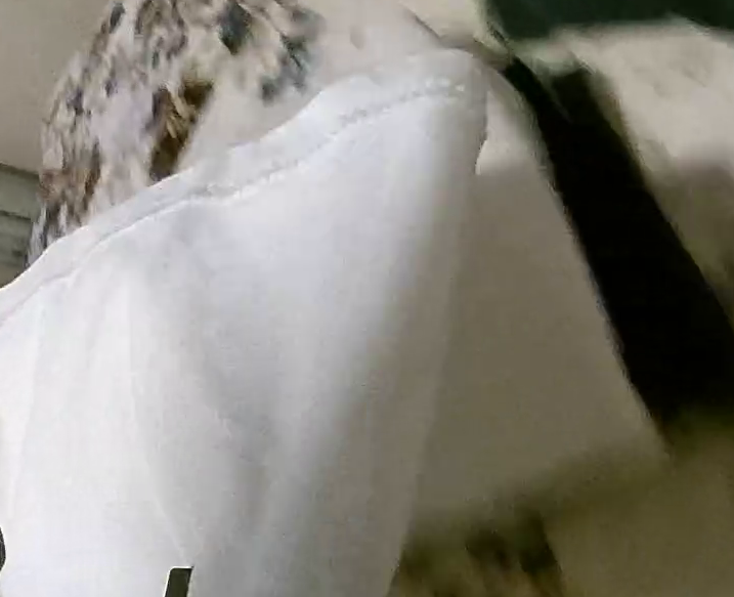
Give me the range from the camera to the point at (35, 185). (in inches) 62.4 in
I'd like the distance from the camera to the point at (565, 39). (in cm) 35.0 cm
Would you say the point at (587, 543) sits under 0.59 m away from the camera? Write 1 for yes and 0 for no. 1
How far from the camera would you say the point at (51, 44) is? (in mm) 1267 mm
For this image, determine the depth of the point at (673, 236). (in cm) 28.0 cm
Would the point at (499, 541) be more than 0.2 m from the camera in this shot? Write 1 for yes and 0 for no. 1
